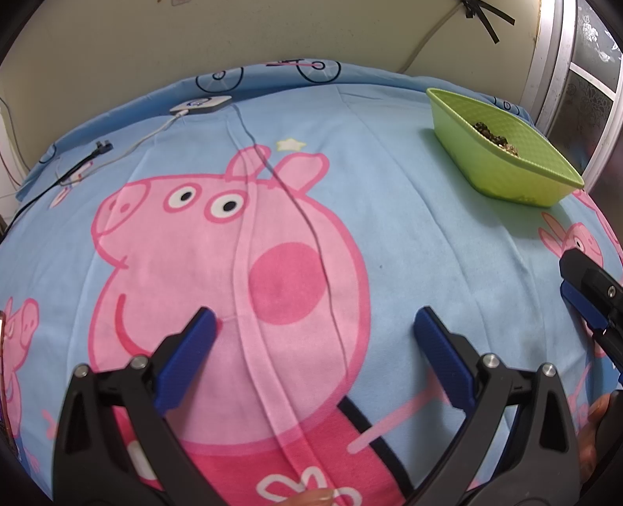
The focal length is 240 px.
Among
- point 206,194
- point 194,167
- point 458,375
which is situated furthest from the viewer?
point 194,167

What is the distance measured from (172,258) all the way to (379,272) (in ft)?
0.404

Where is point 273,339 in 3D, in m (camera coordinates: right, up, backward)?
(-0.018, -0.040, -0.106)

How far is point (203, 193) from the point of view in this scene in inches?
6.59

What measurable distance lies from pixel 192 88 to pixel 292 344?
0.392m

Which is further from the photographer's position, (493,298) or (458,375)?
(493,298)

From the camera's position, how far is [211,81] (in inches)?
11.07

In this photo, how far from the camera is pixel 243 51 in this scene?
269mm

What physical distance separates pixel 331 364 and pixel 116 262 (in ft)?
0.510

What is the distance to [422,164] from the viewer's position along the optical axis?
19.2 centimetres

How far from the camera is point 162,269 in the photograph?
12.8 centimetres

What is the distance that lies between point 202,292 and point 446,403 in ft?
0.443

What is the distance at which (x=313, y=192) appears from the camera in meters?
0.165

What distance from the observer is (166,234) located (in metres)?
0.144

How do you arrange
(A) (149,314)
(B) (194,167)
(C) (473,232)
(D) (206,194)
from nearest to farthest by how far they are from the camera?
1. (A) (149,314)
2. (C) (473,232)
3. (D) (206,194)
4. (B) (194,167)

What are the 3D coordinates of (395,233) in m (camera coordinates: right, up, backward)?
(0.052, 0.012, -0.143)

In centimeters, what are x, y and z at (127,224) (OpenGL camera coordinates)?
(-14.6, 2.1, -15.0)

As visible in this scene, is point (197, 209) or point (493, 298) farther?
point (197, 209)

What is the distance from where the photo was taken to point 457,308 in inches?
4.41

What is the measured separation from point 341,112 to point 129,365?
12.04 inches

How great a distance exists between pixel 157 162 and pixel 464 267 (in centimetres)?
28.3

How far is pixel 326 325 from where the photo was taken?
0.362 ft
